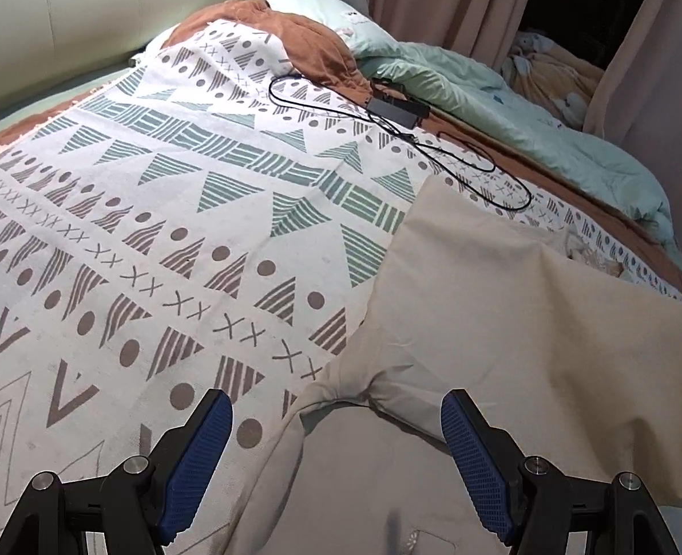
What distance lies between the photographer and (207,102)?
47.1cm

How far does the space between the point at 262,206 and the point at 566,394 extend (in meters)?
0.315

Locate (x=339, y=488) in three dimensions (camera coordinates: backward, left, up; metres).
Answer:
(-0.170, 0.000, -0.116)

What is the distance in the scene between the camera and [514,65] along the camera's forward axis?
3.657 ft

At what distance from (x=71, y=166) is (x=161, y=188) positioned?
133 mm

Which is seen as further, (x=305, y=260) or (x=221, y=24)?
(x=221, y=24)

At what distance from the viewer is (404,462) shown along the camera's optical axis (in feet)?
0.626

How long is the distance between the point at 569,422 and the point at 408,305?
163 millimetres

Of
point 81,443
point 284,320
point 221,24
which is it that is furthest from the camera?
point 221,24

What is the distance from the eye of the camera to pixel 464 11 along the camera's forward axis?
99.9 centimetres

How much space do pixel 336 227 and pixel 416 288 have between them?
102mm

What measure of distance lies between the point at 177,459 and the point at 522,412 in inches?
9.33

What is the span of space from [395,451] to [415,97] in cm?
84.7

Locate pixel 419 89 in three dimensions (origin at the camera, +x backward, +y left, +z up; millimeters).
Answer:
(-786, -199, 476)

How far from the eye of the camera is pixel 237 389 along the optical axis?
0.193m

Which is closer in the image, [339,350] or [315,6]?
[339,350]

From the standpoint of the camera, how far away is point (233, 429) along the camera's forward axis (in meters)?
0.176

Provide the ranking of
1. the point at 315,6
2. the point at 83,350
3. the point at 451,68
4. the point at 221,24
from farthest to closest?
1. the point at 451,68
2. the point at 315,6
3. the point at 221,24
4. the point at 83,350

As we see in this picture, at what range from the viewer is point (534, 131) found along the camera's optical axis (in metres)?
0.834

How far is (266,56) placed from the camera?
547 millimetres

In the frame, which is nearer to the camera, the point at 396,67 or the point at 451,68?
the point at 396,67

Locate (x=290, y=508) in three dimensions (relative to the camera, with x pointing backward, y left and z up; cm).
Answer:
(-15.5, 2.6, -12.0)

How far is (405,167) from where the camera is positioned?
470mm
